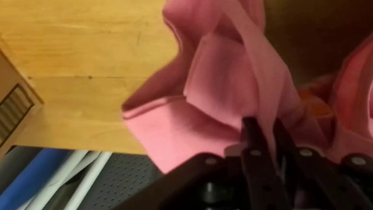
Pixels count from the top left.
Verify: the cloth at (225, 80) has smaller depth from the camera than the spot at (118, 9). yes
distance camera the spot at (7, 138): 390 mm
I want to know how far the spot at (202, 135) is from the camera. 184 mm
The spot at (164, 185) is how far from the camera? 106 mm
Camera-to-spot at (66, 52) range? 362 mm
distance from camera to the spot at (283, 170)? 141 mm
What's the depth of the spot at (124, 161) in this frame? 1088 mm
